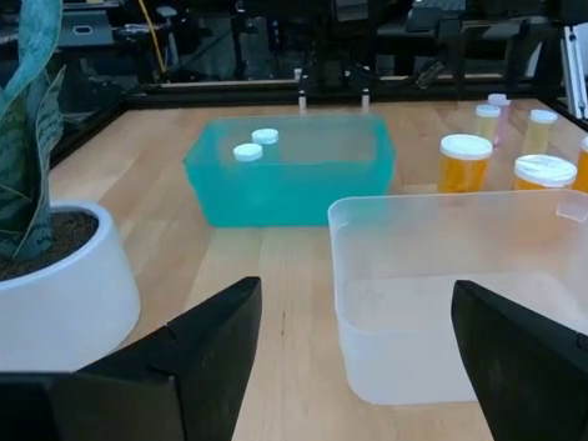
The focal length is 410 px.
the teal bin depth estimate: 350 millimeters
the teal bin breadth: 182 millimeters
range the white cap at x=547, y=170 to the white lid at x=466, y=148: 72 millimeters
